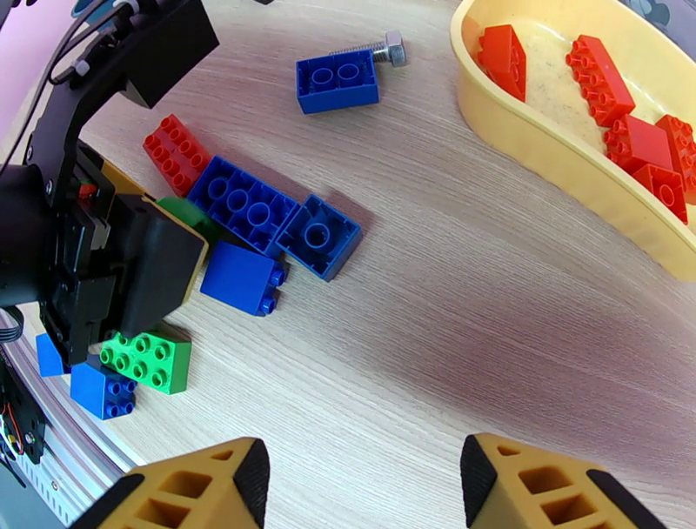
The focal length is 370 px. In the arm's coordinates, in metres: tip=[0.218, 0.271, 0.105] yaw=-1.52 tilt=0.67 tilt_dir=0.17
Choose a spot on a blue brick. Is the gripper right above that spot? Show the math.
Blue brick: pixel (331, 81)
Where the gripper would land: (380, 400)
Gap right in the image ≈ -0.025 m
Gap up in the image ≈ 0.180 m
Image right, in the arm's axes = (cos(yaw), sin(yaw)) = (cos(-1.52), sin(-1.52)) = (0.051, -0.999)
Image up, in the arm's axes = (-sin(yaw), cos(yaw)) = (0.999, 0.051)
Move = gap right × image right + gap up × image up = -0.025 × (0.051, -0.999) + 0.180 × (0.999, 0.051) = (0.179, 0.034) m
Target = tip + move = (0.218, 0.271) + (0.179, 0.034) = (0.397, 0.305) m
Distance to move = √(0.179² + 0.034²) = 0.182 m
Lined up (within 0.02 m)? 0.182 ≥ 0.02, so no
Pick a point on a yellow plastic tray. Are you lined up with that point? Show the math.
Yellow plastic tray: pixel (549, 133)
Where the gripper would land: (380, 400)
Gap right in the image ≈ 0.079 m
Gap up in the image ≈ 0.116 m
Image right, in the arm's axes = (cos(yaw), sin(yaw)) = (cos(-1.52), sin(-1.52)) = (0.051, -0.999)
Image up, in the arm's axes = (-sin(yaw), cos(yaw)) = (0.999, 0.051)
Move = gap right × image right + gap up × image up = 0.079 × (0.051, -0.999) + 0.116 × (0.999, 0.051) = (0.120, -0.073) m
Target = tip + move = (0.218, 0.271) + (0.120, -0.073) = (0.338, 0.198) m
Distance to move = √(0.120² + (-0.073)²) = 0.140 m
Lined up (within 0.02 m)? 0.140 ≥ 0.02, so no
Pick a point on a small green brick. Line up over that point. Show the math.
Small green brick: pixel (150, 358)
Where the gripper would land: (380, 400)
Gap right in the image ≈ -0.131 m
Gap up in the image ≈ 0.017 m
Image right, in the arm's axes = (cos(yaw), sin(yaw)) = (cos(-1.52), sin(-1.52)) = (0.051, -0.999)
Image up, in the arm's axes = (-sin(yaw), cos(yaw)) = (0.999, 0.051)
Move = gap right × image right + gap up × image up = -0.131 × (0.051, -0.999) + 0.017 × (0.999, 0.051) = (0.010, 0.132) m
Target = tip + move = (0.218, 0.271) + (0.010, 0.132) = (0.228, 0.403) m
Distance to move = √(0.010² + 0.132²) = 0.132 m
Lined up already (within 0.02 m)? 0.132 ≥ 0.02, so no
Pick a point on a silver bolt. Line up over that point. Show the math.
Silver bolt: pixel (390, 50)
Where the gripper would land: (380, 400)
Gap right in the image ≈ 0.011 m
Gap up in the image ≈ 0.206 m
Image right, in the arm's axes = (cos(yaw), sin(yaw)) = (cos(-1.52), sin(-1.52)) = (0.051, -0.999)
Image up, in the arm's axes = (-sin(yaw), cos(yaw)) = (0.999, 0.051)
Move = gap right × image right + gap up × image up = 0.011 × (0.051, -0.999) + 0.206 × (0.999, 0.051) = (0.206, 0.000) m
Target = tip + move = (0.218, 0.271) + (0.206, 0.000) = (0.424, 0.271) m
Distance to move = √(0.206² + 0.000²) = 0.206 m
Lined up already (within 0.02 m)? 0.206 ≥ 0.02, so no
